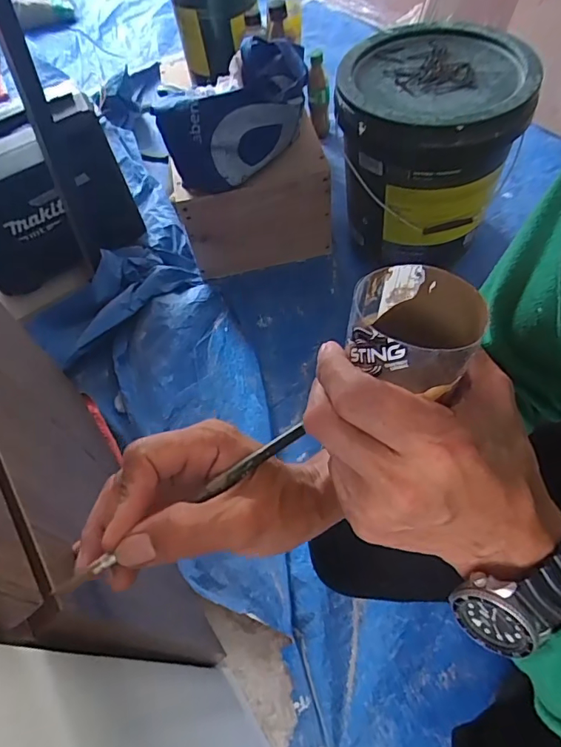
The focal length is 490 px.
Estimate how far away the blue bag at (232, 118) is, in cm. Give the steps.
Edge pixels: (172, 161), (306, 66)
True size ≈ 26.5 cm
Size in the image = √((306 − 172)² + (161 − 66)²) = 164 px
Depth = focal length × true size ÷ size in the image = 490 × 26.5 ÷ 164 = 79.2 cm
